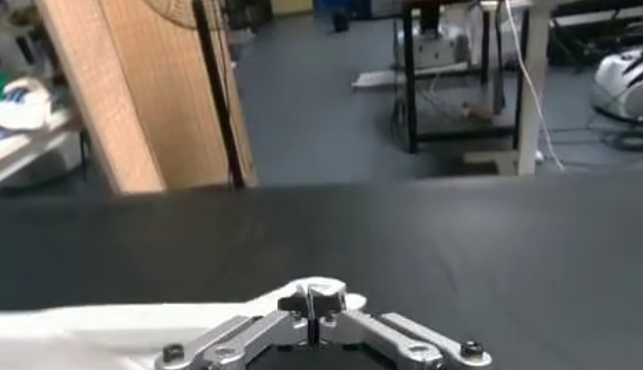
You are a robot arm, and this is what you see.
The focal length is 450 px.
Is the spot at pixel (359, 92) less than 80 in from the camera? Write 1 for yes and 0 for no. 0
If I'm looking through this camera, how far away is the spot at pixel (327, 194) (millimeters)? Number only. 480
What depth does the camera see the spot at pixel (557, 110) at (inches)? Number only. 101.5
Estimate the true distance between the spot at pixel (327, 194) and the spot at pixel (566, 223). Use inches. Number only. 8.6
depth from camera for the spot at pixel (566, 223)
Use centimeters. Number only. 38.5
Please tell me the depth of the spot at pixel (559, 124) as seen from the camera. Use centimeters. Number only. 242.2
